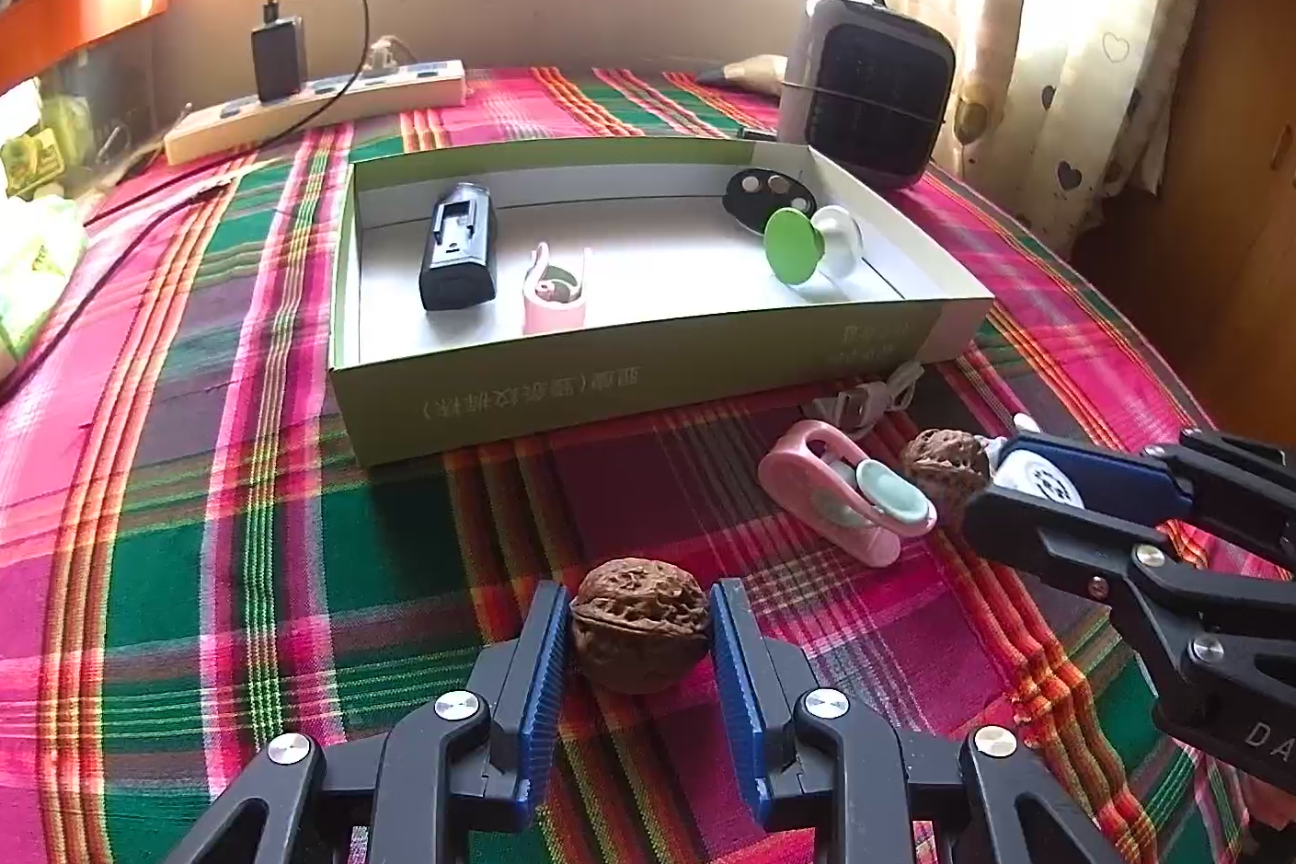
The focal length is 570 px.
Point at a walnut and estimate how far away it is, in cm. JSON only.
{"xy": [640, 624], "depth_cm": 10.3}
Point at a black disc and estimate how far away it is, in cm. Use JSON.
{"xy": [764, 194], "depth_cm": 25.2}
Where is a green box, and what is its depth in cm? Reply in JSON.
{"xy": [637, 397], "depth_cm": 16.2}
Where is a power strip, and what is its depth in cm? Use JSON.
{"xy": [377, 93], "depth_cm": 32.7}
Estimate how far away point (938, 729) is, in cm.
11.7
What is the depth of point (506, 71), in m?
0.441
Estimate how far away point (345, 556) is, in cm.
12.9
